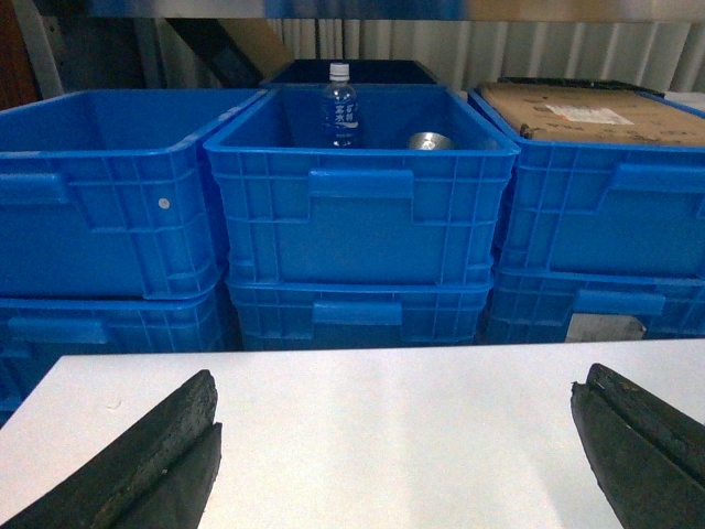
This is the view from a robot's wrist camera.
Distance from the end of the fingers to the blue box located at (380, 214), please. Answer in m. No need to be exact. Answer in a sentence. The fingertips are 0.38 meters from the blue box located at (380, 214).
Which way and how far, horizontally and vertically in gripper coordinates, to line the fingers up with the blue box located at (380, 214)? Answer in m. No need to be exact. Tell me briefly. Move 0.01 meters right and 0.11 meters down.
